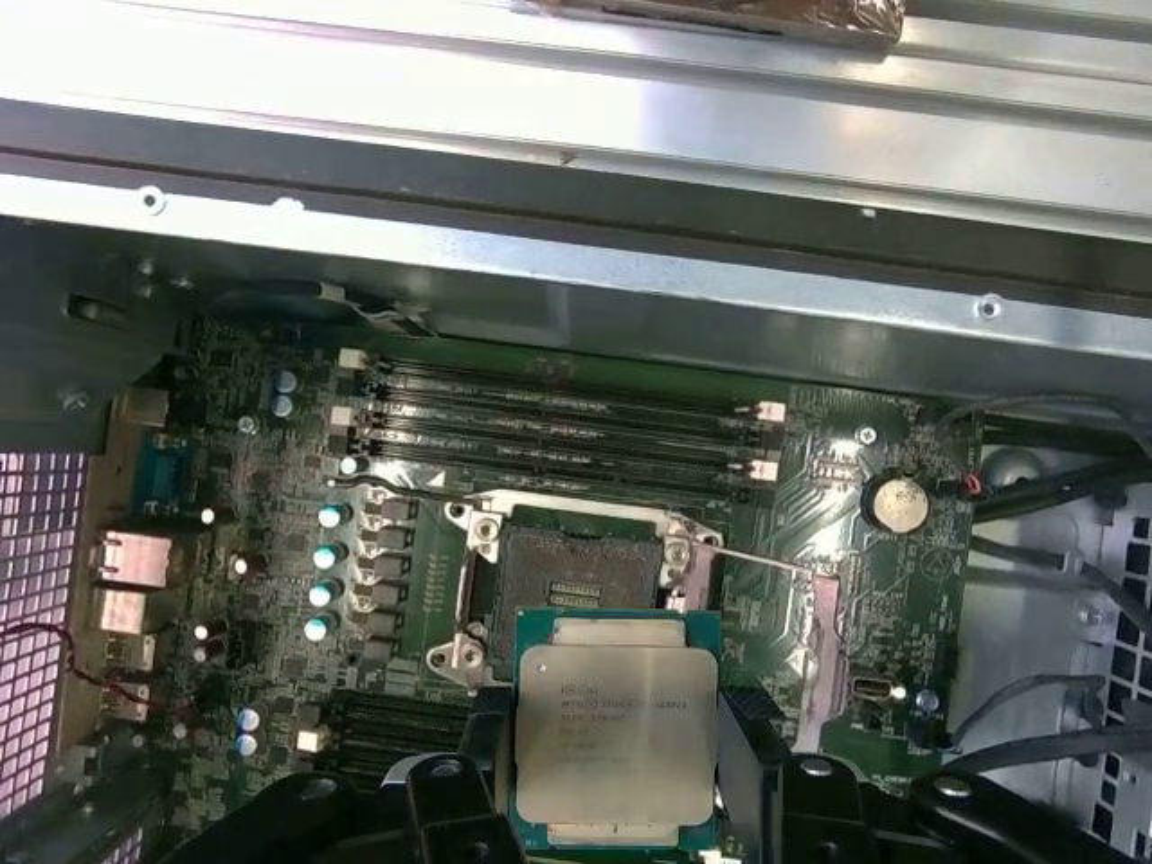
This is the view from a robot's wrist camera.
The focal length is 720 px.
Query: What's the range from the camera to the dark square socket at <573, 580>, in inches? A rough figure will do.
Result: about 10 in
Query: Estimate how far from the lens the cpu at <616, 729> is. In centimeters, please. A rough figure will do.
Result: about 15 cm
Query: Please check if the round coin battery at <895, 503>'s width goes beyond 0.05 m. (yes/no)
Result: no
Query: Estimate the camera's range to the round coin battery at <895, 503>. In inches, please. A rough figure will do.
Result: about 10 in
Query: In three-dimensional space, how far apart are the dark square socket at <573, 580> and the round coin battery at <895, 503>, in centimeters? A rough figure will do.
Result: about 12 cm
